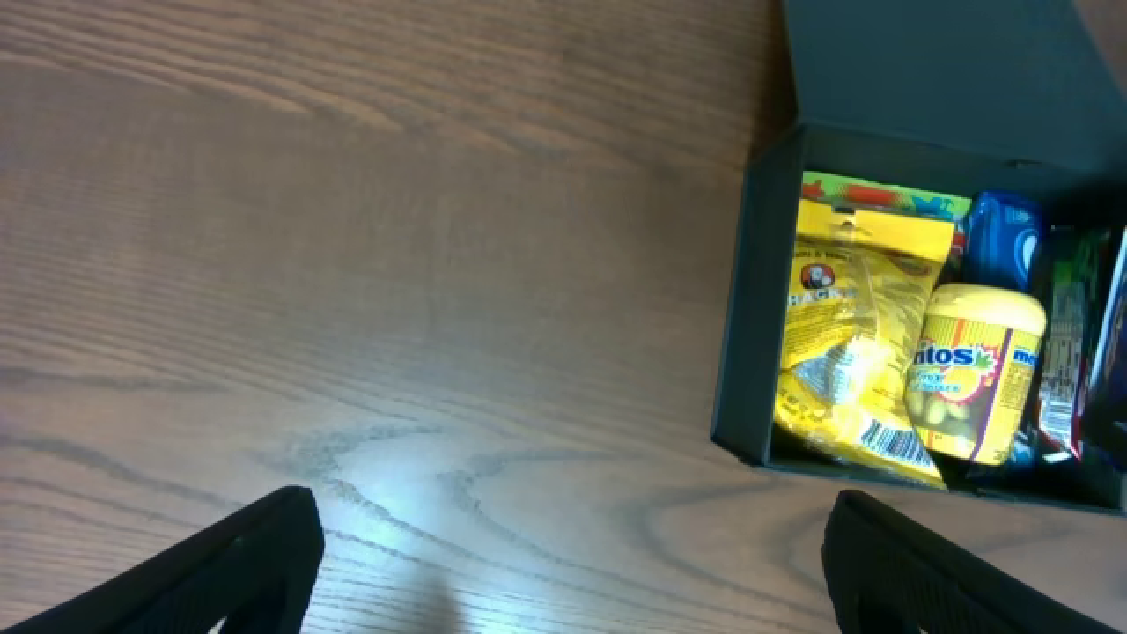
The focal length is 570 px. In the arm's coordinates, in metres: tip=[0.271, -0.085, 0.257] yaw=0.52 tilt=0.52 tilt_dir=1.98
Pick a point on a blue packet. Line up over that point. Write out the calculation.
Blue packet: pixel (1004, 219)
Going straight down, the gripper lands at: (538, 396)
Gap right in the image ≈ 0.278 m
Gap up in the image ≈ 0.112 m
Image right, in the arm's axes = (cos(yaw), sin(yaw)) = (cos(0.52), sin(0.52)) = (0.868, 0.497)
Image up, in the arm's axes = (-sin(yaw), cos(yaw)) = (-0.497, 0.868)
Move = gap right × image right + gap up × image up = 0.278 × (0.868, 0.497) + 0.112 × (-0.497, 0.868) = (0.186, 0.235) m
Target = tip + move = (0.271, -0.085) + (0.186, 0.235) = (0.457, 0.150) m
Distance to move = √(0.186² + 0.235²) = 0.300 m
Lined up already (within 0.02 m)? 0.300 ≥ 0.02, so no
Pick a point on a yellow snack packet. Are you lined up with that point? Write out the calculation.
Yellow snack packet: pixel (870, 254)
Going straight down, the gripper lands at: (538, 396)
Gap right in the image ≈ 0.189 m
Gap up in the image ≈ 0.087 m
Image right, in the arm's axes = (cos(yaw), sin(yaw)) = (cos(0.52), sin(0.52)) = (0.868, 0.497)
Image up, in the arm's axes = (-sin(yaw), cos(yaw)) = (-0.497, 0.868)
Move = gap right × image right + gap up × image up = 0.189 × (0.868, 0.497) + 0.087 × (-0.497, 0.868) = (0.121, 0.169) m
Target = tip + move = (0.271, -0.085) + (0.121, 0.169) = (0.392, 0.084) m
Distance to move = √(0.121² + 0.169²) = 0.208 m
Lined up (within 0.02 m)? 0.208 ≥ 0.02, so no
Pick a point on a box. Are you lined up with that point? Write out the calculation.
Box: pixel (960, 97)
Going straight down, the gripper lands at: (538, 396)
Gap right in the image ≈ 0.228 m
Gap up in the image ≈ 0.171 m
Image right, in the arm's axes = (cos(yaw), sin(yaw)) = (cos(0.52), sin(0.52)) = (0.868, 0.497)
Image up, in the arm's axes = (-sin(yaw), cos(yaw)) = (-0.497, 0.868)
Move = gap right × image right + gap up × image up = 0.228 × (0.868, 0.497) + 0.171 × (-0.497, 0.868) = (0.113, 0.262) m
Target = tip + move = (0.271, -0.085) + (0.113, 0.262) = (0.384, 0.177) m
Distance to move = √(0.113² + 0.262²) = 0.285 m
Lined up (within 0.02 m)? 0.285 ≥ 0.02, so no
